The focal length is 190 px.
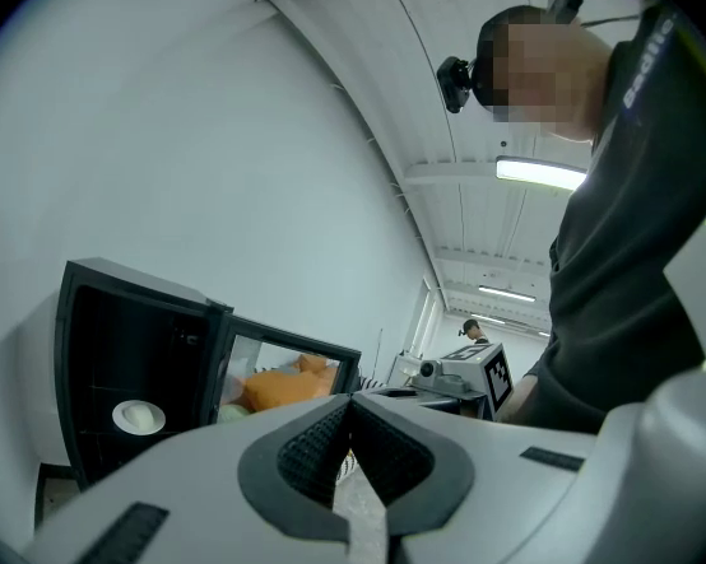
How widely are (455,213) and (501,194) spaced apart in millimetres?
701

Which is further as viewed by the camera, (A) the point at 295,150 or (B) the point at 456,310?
(B) the point at 456,310

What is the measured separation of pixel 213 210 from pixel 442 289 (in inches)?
178.51

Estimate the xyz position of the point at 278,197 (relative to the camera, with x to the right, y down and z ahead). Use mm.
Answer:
(-434, -502, 1048)

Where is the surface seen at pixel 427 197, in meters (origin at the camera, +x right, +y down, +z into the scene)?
(0.978, -1.115, 2.364)

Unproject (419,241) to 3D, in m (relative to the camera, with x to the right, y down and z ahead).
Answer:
(1.118, -0.691, 3.121)

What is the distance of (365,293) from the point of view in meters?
1.975

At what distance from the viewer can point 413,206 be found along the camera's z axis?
2.357 metres

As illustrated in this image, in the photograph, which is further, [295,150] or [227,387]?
[295,150]

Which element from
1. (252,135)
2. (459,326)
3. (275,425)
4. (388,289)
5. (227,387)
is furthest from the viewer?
(459,326)

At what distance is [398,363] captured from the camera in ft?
9.994

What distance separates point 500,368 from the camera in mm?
160

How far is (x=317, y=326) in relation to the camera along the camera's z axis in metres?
1.483

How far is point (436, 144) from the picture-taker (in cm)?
157.8

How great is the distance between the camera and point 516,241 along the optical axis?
2323mm

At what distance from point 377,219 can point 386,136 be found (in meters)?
0.805

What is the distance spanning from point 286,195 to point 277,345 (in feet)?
3.172

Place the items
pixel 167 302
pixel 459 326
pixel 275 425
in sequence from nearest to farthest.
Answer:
1. pixel 275 425
2. pixel 167 302
3. pixel 459 326

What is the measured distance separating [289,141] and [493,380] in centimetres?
140.2

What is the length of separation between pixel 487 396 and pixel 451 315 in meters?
5.061

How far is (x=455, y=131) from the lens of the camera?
1.367 metres

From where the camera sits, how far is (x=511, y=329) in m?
4.039

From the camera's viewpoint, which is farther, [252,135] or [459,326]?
[459,326]
